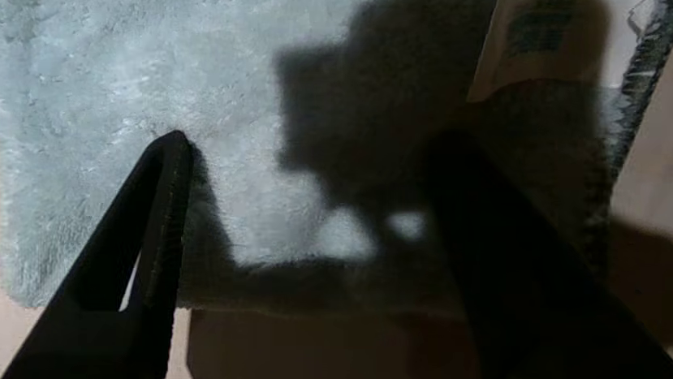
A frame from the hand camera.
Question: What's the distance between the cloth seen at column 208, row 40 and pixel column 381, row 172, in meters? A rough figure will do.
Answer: 0.04 m

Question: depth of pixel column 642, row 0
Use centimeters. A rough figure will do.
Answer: 10 cm

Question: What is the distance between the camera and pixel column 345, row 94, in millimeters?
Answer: 99 mm

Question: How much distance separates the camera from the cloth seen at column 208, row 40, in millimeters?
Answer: 97 mm

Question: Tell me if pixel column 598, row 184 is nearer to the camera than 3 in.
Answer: No

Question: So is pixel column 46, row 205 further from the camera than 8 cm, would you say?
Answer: Yes

